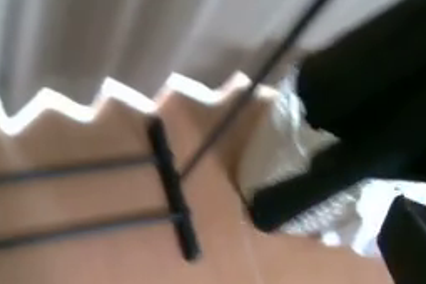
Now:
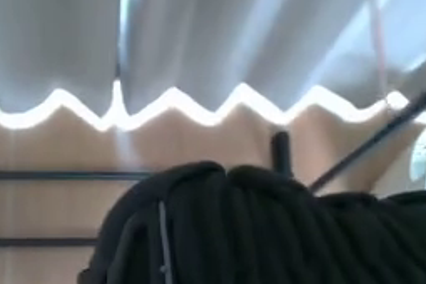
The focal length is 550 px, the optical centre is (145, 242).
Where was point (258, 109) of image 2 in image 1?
[128, 100]
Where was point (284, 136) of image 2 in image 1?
[158, 122]
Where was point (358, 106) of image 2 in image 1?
[212, 88]
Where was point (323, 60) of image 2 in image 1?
[181, 47]
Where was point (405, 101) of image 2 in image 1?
[246, 79]
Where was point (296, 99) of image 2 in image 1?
[161, 87]
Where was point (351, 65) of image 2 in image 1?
[204, 48]
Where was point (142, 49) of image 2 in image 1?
[22, 42]
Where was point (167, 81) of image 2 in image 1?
[42, 80]
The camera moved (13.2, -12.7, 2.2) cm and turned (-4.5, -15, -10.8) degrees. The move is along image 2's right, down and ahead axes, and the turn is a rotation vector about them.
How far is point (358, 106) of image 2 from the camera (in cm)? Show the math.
In image 1: (212, 88)
Lens distortion: small
Without the rotation = (212, 88) rotated by (4.5, 15, 10.8) degrees = (406, 58)
Shift in x = 406 - 358 = 48 px
Pixels from centre = 406 - 145 = 261 px
Depth = (focal length · move right - pixels from centre · move ahead) / shift = (550 · 13.2 - 261 · 2.2) / 48 = (7260 - 574.2) / 48 = 6685.8 / 48 = 139.3 cm
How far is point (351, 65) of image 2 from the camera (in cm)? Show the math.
In image 1: (204, 48)
Lens distortion: small
Without the rotation = (204, 48) rotated by (4.5, 15, 10.8) degrees = (406, 12)
Shift in x = 406 - 351 = 55 px
Pixels from centre = 406 - 145 = 261 px
Depth = (focal length · move right - pixels from centre · move ahead) / shift = (550 · 13.2 - 261 · 2.2) / 55 = (7260 - 574.2) / 55 = 6685.8 / 55 = 121.6 cm
